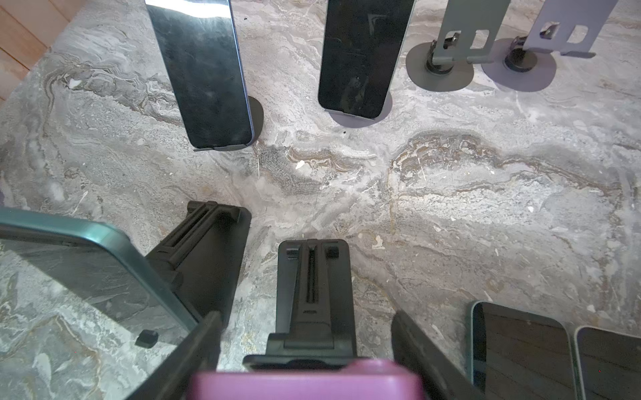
Input: Is the distance from the camera to the spot at 199,218 smaller than the distance from the camera to the spot at 479,47?
A. No
B. Yes
Output: B
Input: Is the distance from the camera to the spot at 248,200 smaller than the distance from the camera to the spot at 176,292?
A. Yes
B. No
Output: B
Input: Is the distance from the camera to the spot at 65,47 smaller than the distance from the camera to the spot at 193,69?
A. Yes
B. No
Output: B
Input: Find the depth of the spot at 528,360.
A. 0.094 metres
B. 0.175 metres
Output: B
Input: How much distance lies between the spot at 193,69 and the spot at 176,292, point to point?
A. 0.357 metres
B. 0.679 metres
C. 0.187 metres
D. 1.292 metres
Output: C
